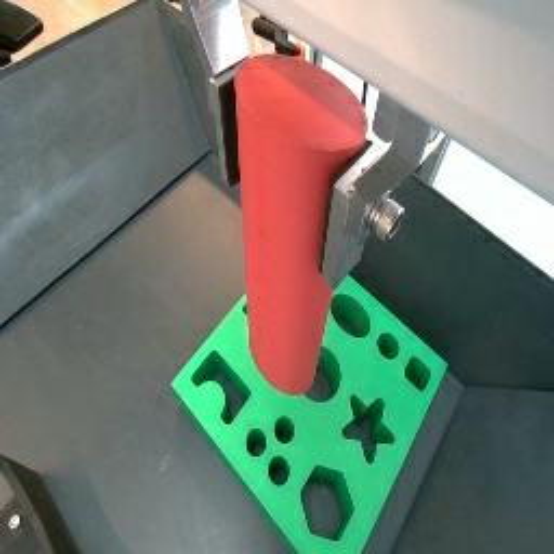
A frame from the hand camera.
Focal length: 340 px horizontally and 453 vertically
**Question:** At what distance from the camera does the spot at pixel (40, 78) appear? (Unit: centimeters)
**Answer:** approximately 47.7cm

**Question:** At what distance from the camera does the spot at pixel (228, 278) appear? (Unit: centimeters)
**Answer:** approximately 50.1cm

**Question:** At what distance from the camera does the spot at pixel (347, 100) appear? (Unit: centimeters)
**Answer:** approximately 12.8cm

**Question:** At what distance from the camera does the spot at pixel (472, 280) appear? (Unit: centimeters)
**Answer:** approximately 38.7cm

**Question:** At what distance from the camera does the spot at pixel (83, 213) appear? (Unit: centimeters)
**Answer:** approximately 50.3cm

